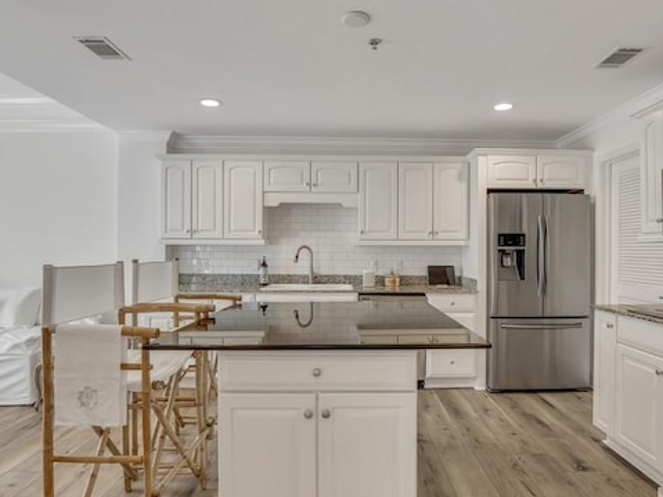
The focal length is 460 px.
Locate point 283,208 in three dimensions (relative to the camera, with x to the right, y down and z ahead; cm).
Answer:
(-51, -43, 492)

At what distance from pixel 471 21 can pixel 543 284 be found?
255cm

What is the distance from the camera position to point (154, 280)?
2.84m

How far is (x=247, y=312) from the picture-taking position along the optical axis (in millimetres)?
2573

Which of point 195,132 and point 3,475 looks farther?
point 195,132

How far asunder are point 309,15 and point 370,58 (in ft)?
1.95

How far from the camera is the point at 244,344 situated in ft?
5.59

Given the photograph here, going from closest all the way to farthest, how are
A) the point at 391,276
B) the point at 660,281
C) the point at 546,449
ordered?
1. the point at 546,449
2. the point at 660,281
3. the point at 391,276

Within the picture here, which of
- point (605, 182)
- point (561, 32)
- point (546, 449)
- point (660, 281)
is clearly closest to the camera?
point (561, 32)

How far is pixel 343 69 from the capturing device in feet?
9.62

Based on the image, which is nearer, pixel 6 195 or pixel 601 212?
pixel 601 212

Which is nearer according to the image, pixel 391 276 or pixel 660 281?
pixel 660 281

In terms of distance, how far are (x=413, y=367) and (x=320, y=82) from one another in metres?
2.18

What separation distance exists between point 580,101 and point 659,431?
2442mm

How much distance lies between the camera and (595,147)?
13.4 feet

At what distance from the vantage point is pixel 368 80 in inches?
123

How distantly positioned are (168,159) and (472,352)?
347cm

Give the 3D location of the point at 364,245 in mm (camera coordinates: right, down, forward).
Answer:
(359, -29, 4831)

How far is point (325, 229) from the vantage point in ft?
16.2

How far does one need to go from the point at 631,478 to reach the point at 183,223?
4074mm

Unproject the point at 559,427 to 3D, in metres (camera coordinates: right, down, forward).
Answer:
(1.64, 1.28, 3.17)

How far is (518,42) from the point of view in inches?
98.0

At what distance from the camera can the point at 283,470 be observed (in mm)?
1769
